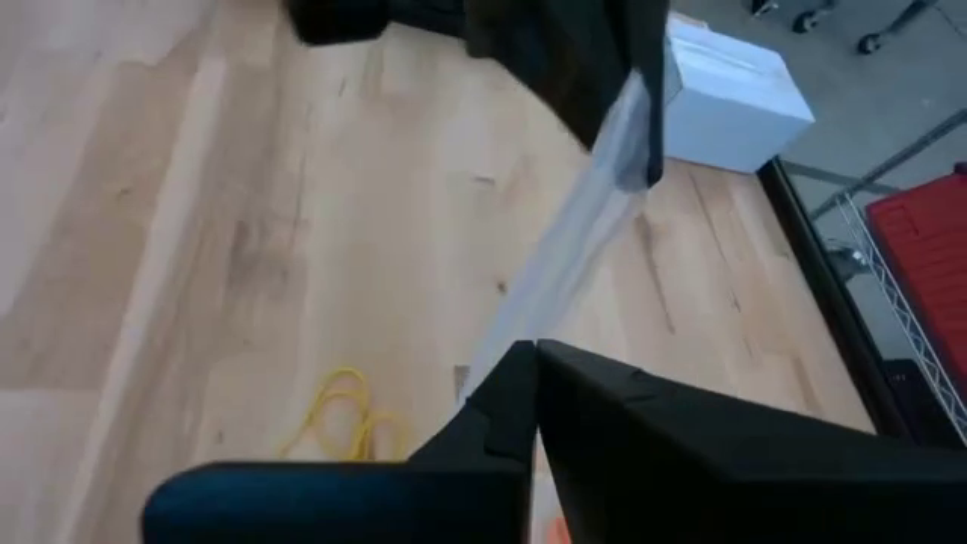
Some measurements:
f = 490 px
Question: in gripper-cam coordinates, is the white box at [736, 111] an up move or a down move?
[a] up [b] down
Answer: a

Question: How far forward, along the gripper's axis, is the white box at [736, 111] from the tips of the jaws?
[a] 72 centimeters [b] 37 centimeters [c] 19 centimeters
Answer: b

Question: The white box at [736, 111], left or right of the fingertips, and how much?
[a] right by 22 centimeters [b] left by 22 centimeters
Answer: a

